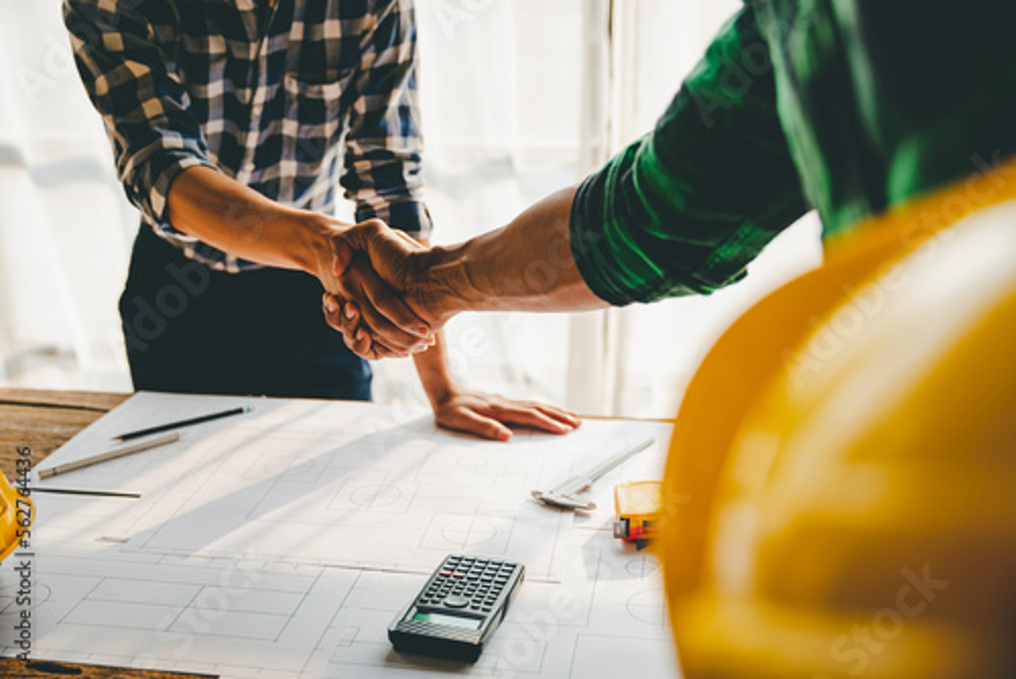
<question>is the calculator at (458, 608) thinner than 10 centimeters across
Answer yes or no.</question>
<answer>Yes</answer>
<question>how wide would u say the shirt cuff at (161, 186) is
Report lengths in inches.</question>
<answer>About 3.9 inches</answer>
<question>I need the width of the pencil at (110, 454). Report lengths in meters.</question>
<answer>About 0.007 meters</answer>
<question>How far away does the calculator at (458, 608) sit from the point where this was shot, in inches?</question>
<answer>About 44.1 inches</answer>
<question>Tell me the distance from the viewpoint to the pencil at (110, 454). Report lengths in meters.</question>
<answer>About 1.401 meters</answer>
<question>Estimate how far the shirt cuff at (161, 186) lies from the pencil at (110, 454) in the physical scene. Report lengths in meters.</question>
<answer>About 0.339 meters</answer>
